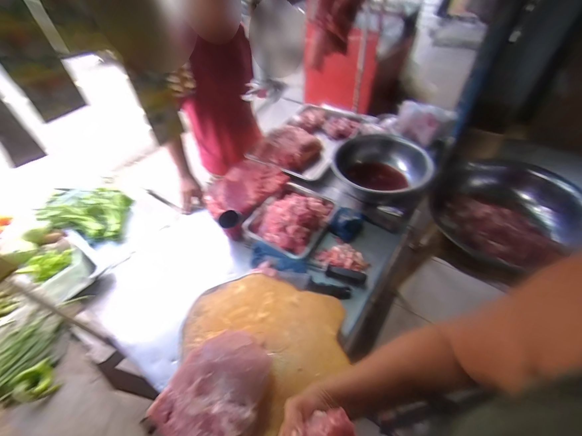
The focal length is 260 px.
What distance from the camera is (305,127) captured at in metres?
1.345

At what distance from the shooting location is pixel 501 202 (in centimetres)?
136.9

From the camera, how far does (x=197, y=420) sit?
426 millimetres

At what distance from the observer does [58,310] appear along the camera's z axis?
608 mm

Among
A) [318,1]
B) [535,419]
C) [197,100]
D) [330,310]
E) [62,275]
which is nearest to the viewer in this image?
[535,419]

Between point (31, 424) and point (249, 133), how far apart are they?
1.084 meters

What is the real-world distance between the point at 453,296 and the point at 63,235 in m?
1.793

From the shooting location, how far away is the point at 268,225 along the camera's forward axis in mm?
921

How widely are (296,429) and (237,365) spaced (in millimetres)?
191

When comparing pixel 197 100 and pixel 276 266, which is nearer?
pixel 276 266

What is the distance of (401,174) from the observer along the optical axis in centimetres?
111.6

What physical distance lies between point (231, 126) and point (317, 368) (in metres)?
0.996

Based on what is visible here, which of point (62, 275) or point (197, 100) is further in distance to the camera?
point (197, 100)

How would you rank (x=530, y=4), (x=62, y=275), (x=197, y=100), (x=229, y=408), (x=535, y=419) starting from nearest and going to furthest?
(x=535, y=419), (x=229, y=408), (x=62, y=275), (x=197, y=100), (x=530, y=4)

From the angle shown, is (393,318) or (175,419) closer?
(175,419)

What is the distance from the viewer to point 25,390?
0.499 meters

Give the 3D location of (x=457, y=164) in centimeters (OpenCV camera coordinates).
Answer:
(81.4, -26.4, 128.2)

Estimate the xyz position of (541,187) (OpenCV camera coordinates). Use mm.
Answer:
(1082, -130, 1132)

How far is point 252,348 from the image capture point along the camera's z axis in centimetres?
51.4

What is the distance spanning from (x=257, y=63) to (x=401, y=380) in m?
0.916

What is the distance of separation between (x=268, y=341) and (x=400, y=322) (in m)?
0.989

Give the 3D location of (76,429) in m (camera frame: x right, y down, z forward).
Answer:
(-0.395, 0.390, 0.482)

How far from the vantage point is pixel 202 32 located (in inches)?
35.03
